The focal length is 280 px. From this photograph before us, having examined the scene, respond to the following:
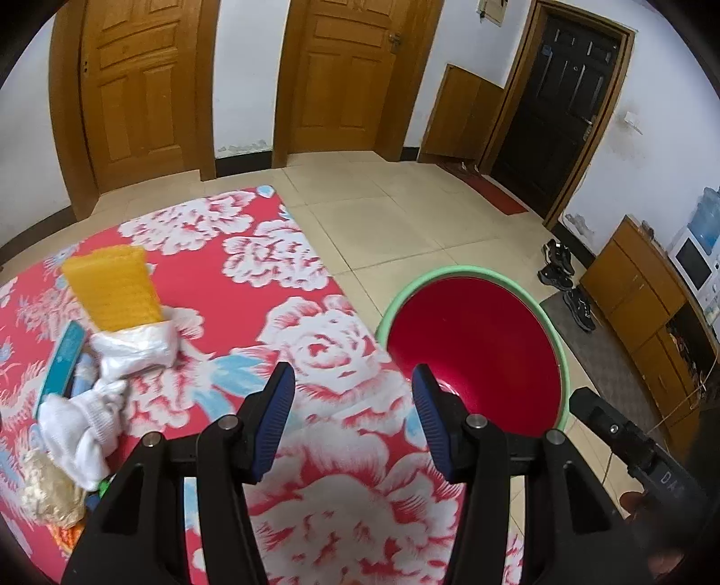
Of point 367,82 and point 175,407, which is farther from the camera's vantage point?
point 367,82

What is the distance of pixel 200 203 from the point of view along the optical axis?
299 mm

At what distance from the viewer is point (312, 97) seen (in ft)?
4.754

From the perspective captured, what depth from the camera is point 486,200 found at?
72.28 inches

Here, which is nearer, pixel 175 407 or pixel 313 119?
pixel 175 407

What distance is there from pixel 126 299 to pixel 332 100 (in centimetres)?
192.8

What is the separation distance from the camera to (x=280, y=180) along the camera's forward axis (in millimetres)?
1448

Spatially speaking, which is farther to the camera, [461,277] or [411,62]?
[411,62]

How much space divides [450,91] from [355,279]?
5.617 ft

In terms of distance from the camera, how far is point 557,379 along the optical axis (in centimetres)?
26.1

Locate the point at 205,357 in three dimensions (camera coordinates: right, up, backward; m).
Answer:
(-0.111, -0.044, -0.179)

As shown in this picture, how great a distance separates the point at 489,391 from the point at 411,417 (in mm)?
310

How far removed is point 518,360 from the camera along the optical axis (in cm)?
34.5

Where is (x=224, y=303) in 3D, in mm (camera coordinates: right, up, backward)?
(-110, -5, -213)

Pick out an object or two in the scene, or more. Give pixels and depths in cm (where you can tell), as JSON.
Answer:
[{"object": "teal strip", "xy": [61, 360]}, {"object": "white sock-like rag", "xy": [79, 428]}, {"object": "tan wad", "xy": [47, 493]}, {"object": "floral cloth", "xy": [315, 351], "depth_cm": 20.0}, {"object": "crumpled white bag", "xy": [135, 349], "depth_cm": 14.2}]

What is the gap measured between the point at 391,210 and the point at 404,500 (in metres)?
1.424

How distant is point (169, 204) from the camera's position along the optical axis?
3.837ft

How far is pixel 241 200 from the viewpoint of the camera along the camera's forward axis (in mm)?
315
